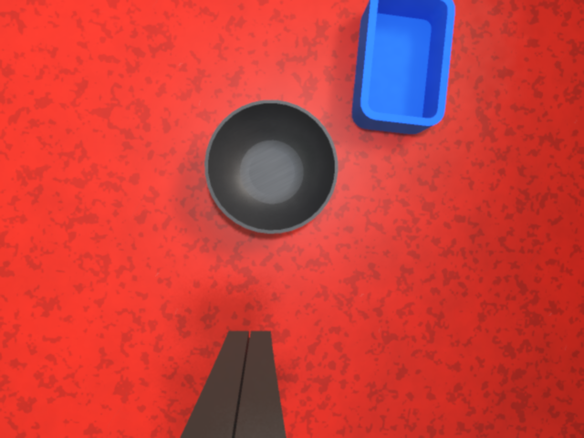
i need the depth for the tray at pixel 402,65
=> 0.353 m.
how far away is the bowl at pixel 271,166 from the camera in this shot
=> 0.345 m from the camera.
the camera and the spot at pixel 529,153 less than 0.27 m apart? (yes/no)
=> no
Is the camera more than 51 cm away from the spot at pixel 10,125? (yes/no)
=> no
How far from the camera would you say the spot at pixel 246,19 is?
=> 0.344 m.
